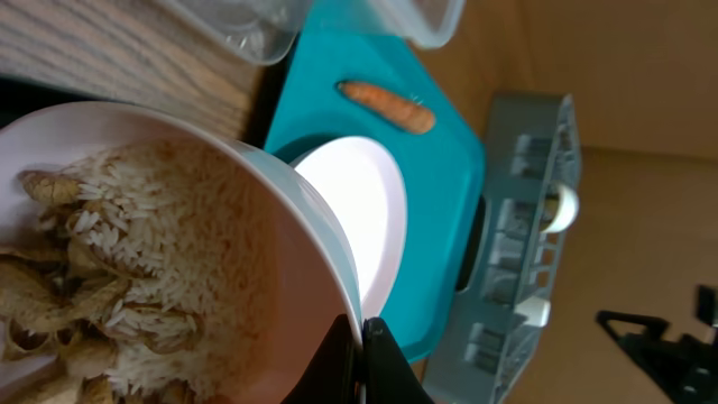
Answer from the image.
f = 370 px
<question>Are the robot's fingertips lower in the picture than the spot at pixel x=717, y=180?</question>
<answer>Yes.</answer>
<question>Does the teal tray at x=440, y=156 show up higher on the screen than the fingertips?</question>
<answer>Yes.</answer>
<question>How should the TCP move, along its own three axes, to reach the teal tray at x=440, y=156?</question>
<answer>The fingertips will meet the teal tray at x=440, y=156 after a gripper-frame move of 9.6 cm to the right, 7.0 cm down and 34.6 cm forward.</answer>
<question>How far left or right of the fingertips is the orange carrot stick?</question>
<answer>4.5 cm to the right to line up with the orange carrot stick.</answer>
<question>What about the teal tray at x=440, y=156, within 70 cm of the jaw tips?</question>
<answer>yes</answer>
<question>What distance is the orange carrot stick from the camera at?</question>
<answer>Approximately 31.2 cm.</answer>
